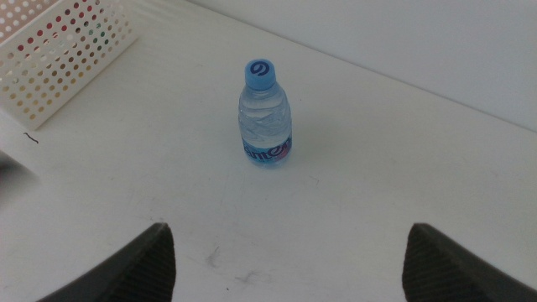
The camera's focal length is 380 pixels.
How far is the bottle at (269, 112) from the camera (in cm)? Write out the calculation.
Actual span ~ 5.7 cm
Edges: (239, 116), (289, 111)
Apparent span = sqrt((289 - 239)**2 + (116 - 111)**2) = 50 px
Depth = focal length * actual span / apparent span = 380 * 5.7 / 50 = 43.3 cm
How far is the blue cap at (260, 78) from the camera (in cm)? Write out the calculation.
Actual span ~ 3.0 cm
Edges: (260, 59), (260, 90)
Apparent span = 90 - 59 = 31 px
Depth = focal length * actual span / apparent span = 380 * 3.0 / 31 = 36.8 cm
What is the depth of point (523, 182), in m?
0.490
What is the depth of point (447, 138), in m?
0.534
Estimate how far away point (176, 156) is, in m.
0.525
